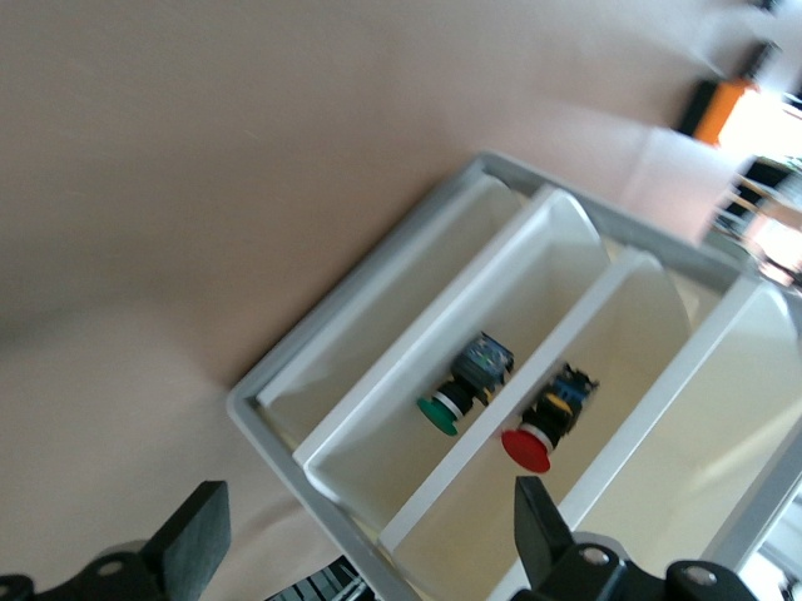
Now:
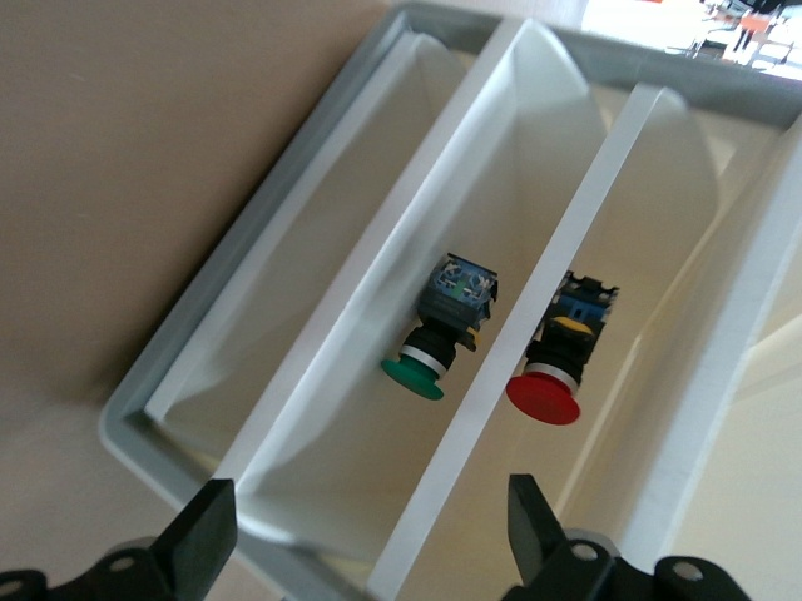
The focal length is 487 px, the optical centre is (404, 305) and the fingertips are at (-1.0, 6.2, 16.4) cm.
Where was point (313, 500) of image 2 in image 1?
[352, 484]
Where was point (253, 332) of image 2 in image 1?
[337, 361]
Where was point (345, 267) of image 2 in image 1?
[408, 332]
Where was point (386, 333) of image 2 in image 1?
[425, 380]
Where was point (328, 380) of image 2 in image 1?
[380, 404]
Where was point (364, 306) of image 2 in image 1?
[414, 359]
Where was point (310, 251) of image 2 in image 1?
[386, 312]
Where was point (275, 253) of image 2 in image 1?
[363, 310]
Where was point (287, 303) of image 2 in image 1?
[362, 346]
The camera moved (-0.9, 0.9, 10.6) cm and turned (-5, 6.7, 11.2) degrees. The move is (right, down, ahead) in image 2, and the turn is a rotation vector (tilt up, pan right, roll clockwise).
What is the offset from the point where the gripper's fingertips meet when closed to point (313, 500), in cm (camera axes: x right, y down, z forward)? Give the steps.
Match in image 1: (352, 484)
Lens distortion: small
Corrected for the turn = (352, 484) rotated by (5, -6.7, -11.2) degrees = (328, 452)
Disparity in y = 452 - 500 = -48 px
Pixels from centre = 452 - 305 = 147 px
Depth = (focal length * move down - pixels from centre * move ahead) / disparity = (487 * 0.9 - 147 * 10.6) / (-48) = (438.3 - 1558.2) / (-48) = -1119.9 / (-48) = 23.3 cm
Right of the camera = (x - centre x) * depth / focal length = (313 - 404) * 23.3 / 487 = -4.4 cm
Down from the camera = (y - centre y) * depth / focal length = (500 - 305) * 23.3 / 487 = 9.3 cm
From the fingertips = (right, down, depth) - fingertips = (-4.4, 9.3, 23.3) - (-1.0, 6.2, 16.4) = (-3.4, 3.1, 6.9) cm
Between the fingers? no
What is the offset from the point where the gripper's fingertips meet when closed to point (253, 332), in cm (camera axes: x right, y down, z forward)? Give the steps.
Match in image 1: (337, 361)
Lens distortion: small
Corrected for the turn = (337, 361) rotated by (5, -6.7, -11.2) degrees = (287, 337)
Disparity in x = 287 - 253 = 34 px
Pixels from centre = 287 - 404 = -117 px
Depth = (focal length * move right - pixels from centre * move ahead) / disparity = (487 * (-0.9) - (-117) * 10.6) / 34 = (-438.3 - (-1240.2)) / 34 = 801.9 / 34 = 23.6 cm
Right of the camera = (x - centre x) * depth / focal length = (253 - 404) * 23.6 / 487 = -7.3 cm
Down from the camera = (y - centre y) * depth / focal length = (332 - 305) * 23.6 / 487 = 1.3 cm
From the fingertips = (right, down, depth) - fingertips = (-7.3, 1.3, 23.6) - (-1.0, 6.2, 16.4) = (-6.3, -4.9, 7.2) cm
Between the fingers? no
